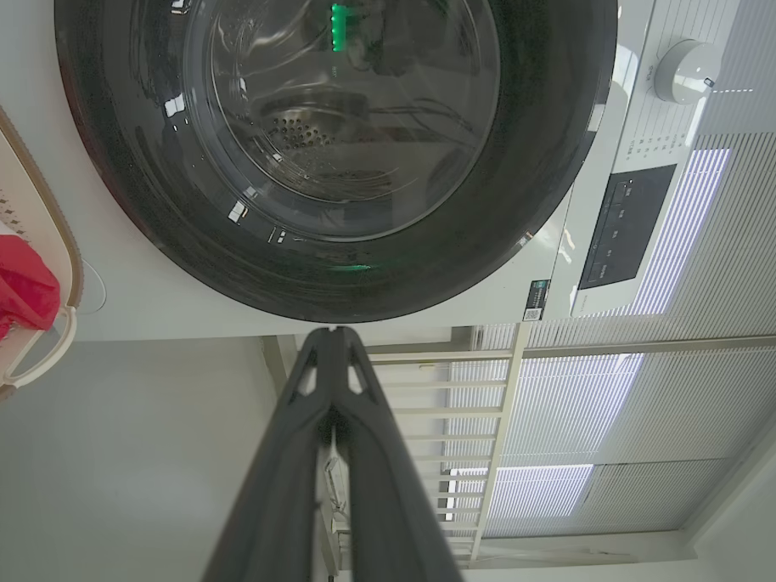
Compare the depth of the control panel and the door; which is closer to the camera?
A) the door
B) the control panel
A) the door
